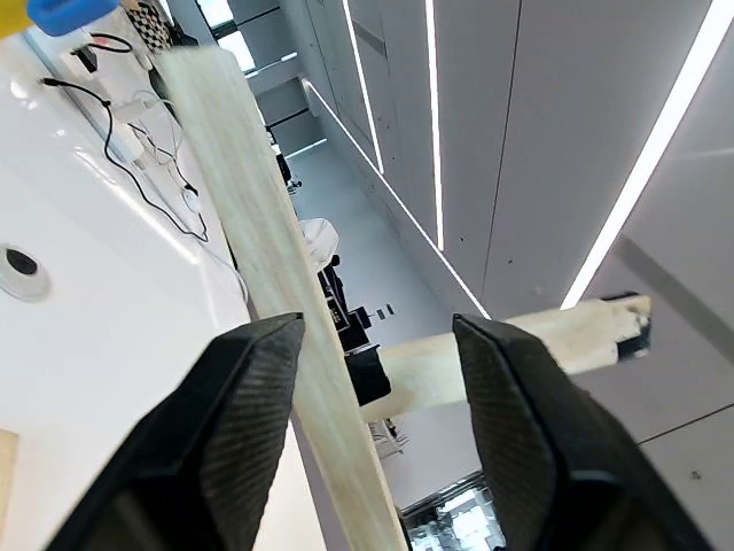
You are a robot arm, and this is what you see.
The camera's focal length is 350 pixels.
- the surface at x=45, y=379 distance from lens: 11.1 inches
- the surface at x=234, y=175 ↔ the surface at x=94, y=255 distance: 17.2 inches
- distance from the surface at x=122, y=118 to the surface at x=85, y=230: 13.9 inches
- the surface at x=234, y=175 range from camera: 4.1 inches
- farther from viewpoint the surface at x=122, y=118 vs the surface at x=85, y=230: The surface at x=122, y=118
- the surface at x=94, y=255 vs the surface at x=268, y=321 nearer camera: The surface at x=268, y=321
